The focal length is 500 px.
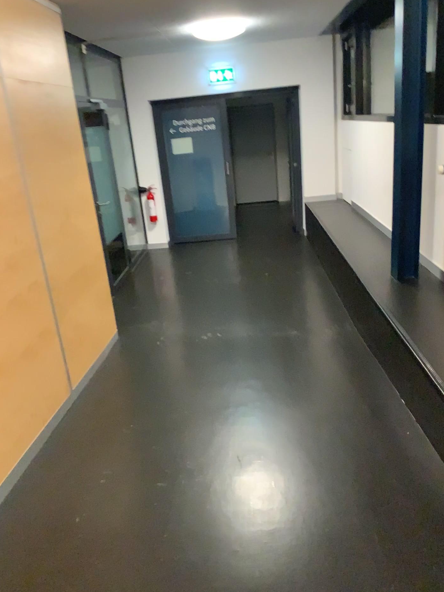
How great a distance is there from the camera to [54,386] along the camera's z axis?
2992 mm

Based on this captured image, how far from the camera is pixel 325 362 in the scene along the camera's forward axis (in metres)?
3.51

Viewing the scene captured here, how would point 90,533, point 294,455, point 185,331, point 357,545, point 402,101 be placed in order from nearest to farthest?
point 357,545, point 90,533, point 294,455, point 402,101, point 185,331

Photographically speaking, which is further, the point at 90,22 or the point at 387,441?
the point at 90,22

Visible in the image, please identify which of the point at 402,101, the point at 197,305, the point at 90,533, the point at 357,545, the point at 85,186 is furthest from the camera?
the point at 197,305

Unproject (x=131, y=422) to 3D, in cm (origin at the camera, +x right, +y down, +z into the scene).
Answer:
(-54, 74, 299)

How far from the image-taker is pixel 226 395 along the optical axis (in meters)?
3.19

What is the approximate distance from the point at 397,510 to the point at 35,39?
3.21 metres

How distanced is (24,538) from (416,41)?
3.53 metres

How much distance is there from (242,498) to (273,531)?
0.80 ft

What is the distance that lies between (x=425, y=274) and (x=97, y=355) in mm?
2466

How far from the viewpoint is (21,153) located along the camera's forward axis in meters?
2.76

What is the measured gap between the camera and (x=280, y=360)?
364 centimetres

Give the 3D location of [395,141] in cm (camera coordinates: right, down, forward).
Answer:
(119, -107, 347)

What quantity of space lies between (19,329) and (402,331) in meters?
2.08

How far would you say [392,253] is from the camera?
12.2 feet

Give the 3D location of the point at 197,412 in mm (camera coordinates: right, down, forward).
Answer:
(-146, 695, 3015)

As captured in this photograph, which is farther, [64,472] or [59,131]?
[59,131]

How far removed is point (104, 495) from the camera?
2305mm

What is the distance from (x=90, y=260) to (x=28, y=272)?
117 cm

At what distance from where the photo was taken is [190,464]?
2.49 m

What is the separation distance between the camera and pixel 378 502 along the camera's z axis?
210 cm
